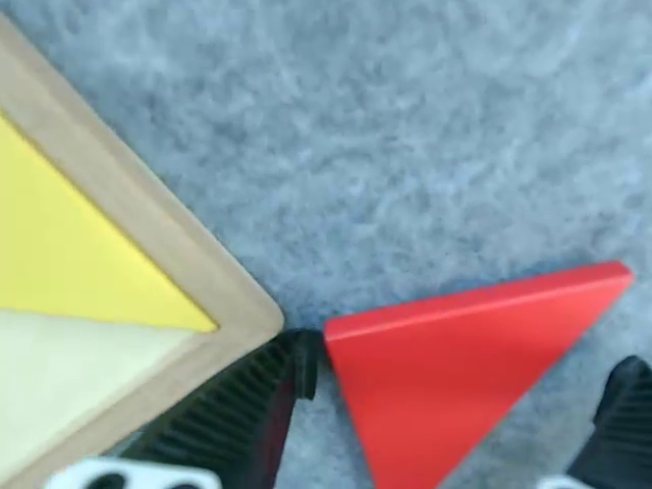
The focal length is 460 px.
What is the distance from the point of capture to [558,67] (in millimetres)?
94

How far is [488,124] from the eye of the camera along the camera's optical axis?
0.100 m

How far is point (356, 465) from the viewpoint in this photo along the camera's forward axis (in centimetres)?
15.3

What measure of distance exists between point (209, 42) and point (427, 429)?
12.0 centimetres

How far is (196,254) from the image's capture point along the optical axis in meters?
0.115

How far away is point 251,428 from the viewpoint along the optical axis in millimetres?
88

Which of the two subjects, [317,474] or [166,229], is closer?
[166,229]

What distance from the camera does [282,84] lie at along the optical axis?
0.337 feet

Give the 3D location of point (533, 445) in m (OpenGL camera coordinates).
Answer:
(0.062, -0.061, -0.137)

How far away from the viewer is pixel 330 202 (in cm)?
11.3

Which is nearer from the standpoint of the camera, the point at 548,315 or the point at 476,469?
the point at 548,315

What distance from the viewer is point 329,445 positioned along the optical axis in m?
0.150

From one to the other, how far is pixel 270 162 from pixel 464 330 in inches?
2.52

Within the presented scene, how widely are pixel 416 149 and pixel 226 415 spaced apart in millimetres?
69

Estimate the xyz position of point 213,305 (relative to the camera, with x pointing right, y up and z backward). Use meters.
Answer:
(-0.028, -0.017, -0.122)

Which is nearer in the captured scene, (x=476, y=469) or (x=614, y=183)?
(x=614, y=183)
